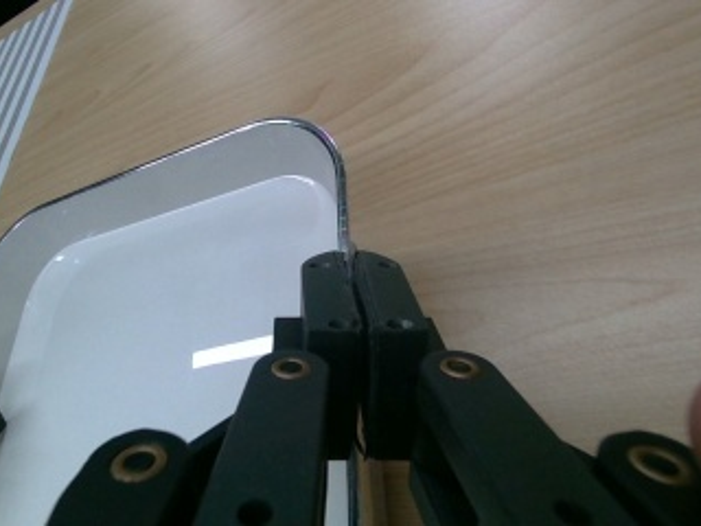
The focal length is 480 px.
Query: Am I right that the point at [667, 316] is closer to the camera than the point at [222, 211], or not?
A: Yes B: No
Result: A
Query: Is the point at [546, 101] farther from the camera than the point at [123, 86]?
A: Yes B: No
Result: B
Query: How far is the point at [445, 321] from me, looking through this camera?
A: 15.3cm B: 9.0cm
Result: A
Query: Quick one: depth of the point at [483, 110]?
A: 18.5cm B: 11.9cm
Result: A
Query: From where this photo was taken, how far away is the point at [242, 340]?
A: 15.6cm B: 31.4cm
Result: A
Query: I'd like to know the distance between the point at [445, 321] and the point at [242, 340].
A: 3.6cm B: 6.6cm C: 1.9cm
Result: B
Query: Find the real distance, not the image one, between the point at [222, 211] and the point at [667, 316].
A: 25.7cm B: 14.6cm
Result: B
